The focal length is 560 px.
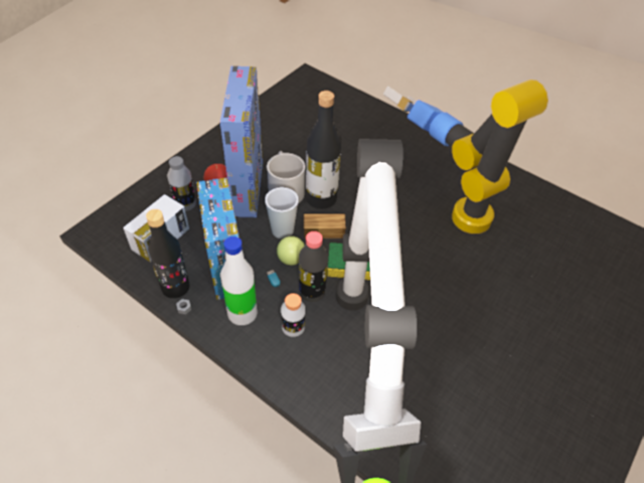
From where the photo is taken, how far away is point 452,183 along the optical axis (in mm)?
1421

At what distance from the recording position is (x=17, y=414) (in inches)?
75.12

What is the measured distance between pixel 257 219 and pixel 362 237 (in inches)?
16.35

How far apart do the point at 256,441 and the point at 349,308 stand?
93.1 centimetres

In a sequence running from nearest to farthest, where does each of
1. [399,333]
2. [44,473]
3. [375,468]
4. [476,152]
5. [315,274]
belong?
[399,333] → [375,468] → [315,274] → [476,152] → [44,473]

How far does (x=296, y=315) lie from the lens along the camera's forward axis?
3.535 ft

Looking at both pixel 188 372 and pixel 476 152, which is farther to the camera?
pixel 188 372

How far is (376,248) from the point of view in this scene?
2.374ft

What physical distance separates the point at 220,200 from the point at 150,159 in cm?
175.4

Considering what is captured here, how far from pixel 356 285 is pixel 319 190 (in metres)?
0.28

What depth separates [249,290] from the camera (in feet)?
3.49

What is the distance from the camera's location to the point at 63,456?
1.83 metres

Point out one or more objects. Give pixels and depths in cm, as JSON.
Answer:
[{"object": "bottle", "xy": [237, 284], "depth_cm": 103.4}, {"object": "cup", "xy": [282, 218], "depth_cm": 122.4}, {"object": "box", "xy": [216, 224], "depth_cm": 105.8}]

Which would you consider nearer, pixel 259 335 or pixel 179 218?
pixel 259 335

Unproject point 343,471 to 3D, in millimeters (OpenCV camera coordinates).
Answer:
(27, 286, 700)

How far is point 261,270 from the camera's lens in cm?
123.2

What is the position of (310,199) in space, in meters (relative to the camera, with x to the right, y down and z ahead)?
(-0.028, -0.100, 1.342)

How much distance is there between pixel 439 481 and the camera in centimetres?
96.7
